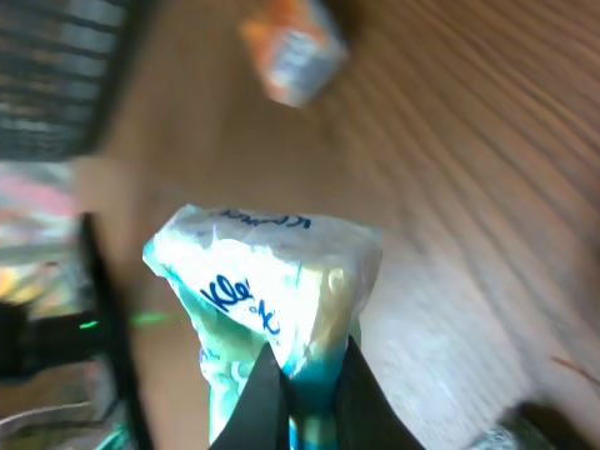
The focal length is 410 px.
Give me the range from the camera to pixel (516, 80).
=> 18.3 cm
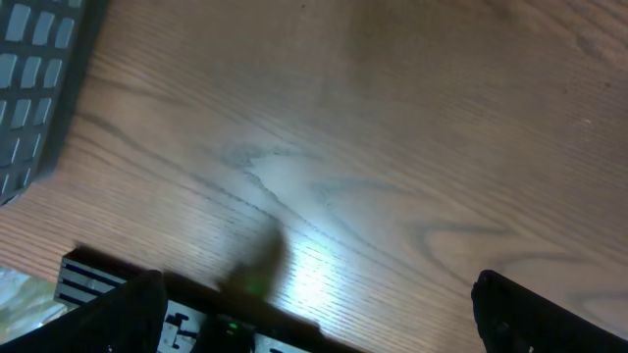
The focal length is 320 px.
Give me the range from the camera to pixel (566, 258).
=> 33.9 cm
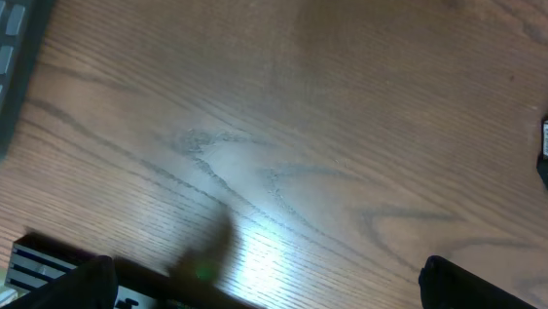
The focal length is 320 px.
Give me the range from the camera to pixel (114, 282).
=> 9.6 cm
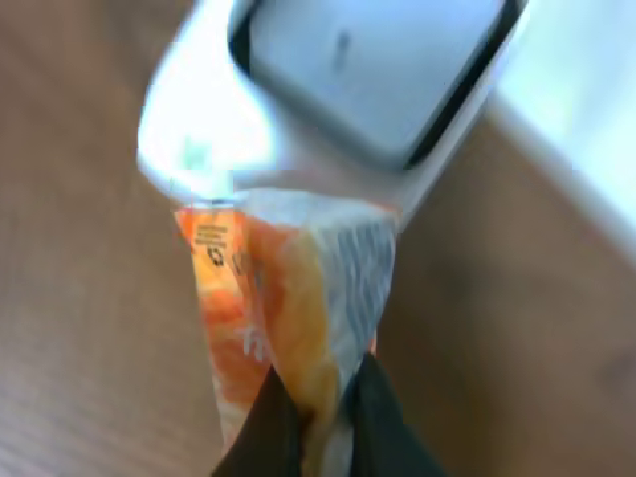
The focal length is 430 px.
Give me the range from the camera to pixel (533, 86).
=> 26.7 cm
